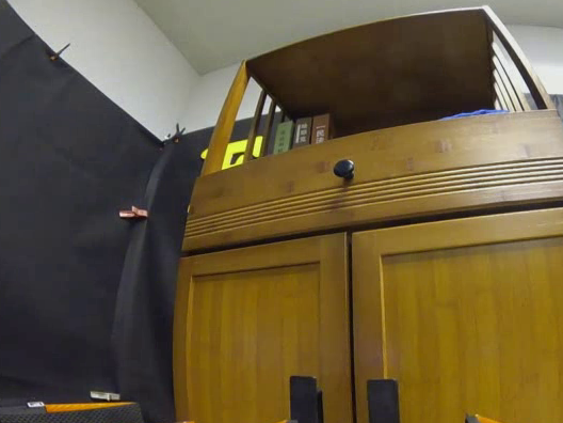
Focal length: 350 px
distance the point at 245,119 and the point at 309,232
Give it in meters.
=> ~1.048 metres
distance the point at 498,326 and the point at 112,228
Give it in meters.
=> ~1.156 metres
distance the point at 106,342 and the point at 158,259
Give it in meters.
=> ~0.358 metres
